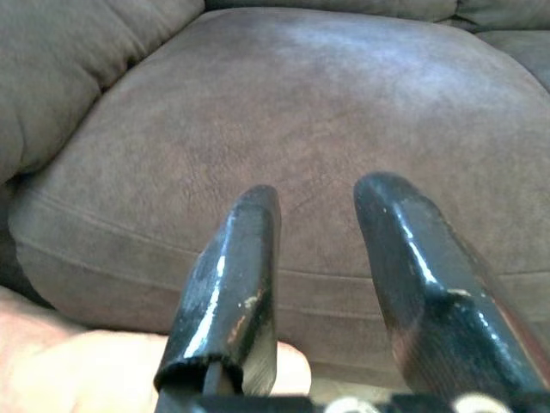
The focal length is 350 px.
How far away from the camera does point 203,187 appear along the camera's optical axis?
258mm

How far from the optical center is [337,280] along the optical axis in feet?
0.84

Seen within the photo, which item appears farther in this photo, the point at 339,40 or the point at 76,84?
the point at 339,40

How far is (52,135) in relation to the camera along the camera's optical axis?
256mm

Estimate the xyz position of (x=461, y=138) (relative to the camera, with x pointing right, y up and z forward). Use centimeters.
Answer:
(15.5, 5.0, 28.4)

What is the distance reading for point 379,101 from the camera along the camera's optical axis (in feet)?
1.00

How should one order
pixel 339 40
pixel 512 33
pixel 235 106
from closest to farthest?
pixel 235 106
pixel 339 40
pixel 512 33

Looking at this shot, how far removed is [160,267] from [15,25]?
0.657ft

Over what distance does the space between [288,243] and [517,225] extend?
0.569ft

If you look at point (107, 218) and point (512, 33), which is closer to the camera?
point (107, 218)

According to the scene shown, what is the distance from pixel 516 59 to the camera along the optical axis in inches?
17.90

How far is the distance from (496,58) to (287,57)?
270 mm

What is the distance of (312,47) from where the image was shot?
0.38 m

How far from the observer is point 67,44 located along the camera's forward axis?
276 mm

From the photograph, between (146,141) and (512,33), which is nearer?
(146,141)

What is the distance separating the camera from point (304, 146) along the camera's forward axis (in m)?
0.27

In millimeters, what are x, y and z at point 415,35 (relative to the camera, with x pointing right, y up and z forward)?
(179, 208, 438)

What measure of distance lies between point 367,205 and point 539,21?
69.0 centimetres

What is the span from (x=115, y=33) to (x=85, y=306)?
0.849 ft

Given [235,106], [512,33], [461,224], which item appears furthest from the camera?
[512,33]

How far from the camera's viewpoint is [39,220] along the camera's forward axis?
0.26m

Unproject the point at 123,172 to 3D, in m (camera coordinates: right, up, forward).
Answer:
(-0.117, 0.020, 0.262)

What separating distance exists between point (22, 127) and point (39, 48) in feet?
0.22
